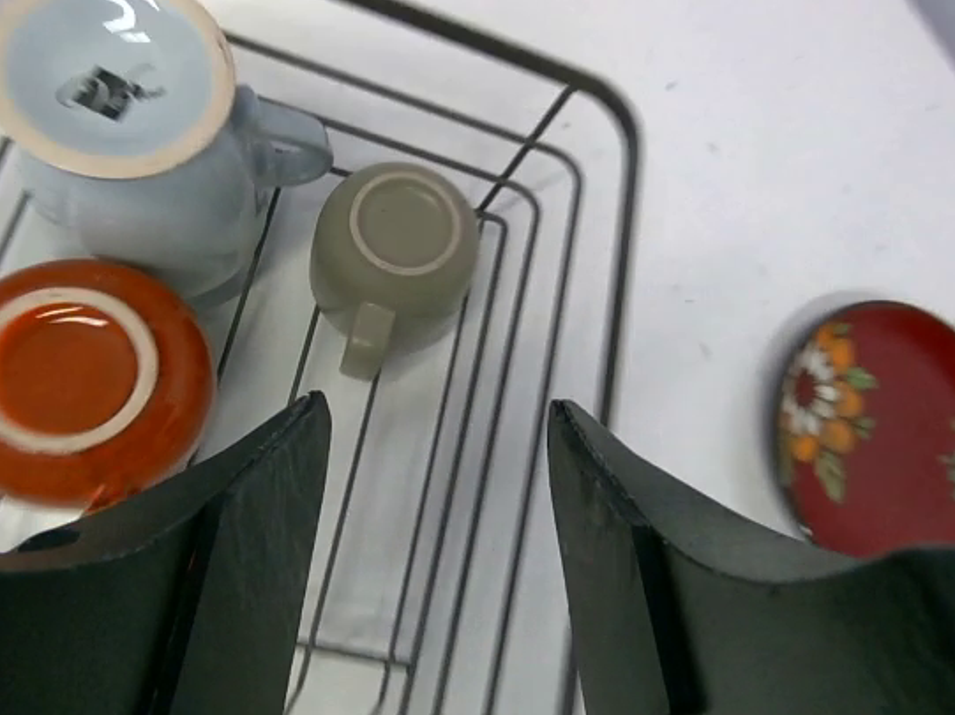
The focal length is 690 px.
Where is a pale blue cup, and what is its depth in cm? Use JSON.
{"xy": [154, 158], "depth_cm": 19.1}
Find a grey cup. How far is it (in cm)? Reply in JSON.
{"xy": [392, 258], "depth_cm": 24.3}
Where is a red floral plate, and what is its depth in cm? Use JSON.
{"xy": [899, 429], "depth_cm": 36.6}
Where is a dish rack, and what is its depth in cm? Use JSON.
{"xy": [436, 615], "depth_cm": 29.2}
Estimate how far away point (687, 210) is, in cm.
37.5
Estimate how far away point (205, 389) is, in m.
0.230
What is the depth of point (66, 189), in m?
0.205
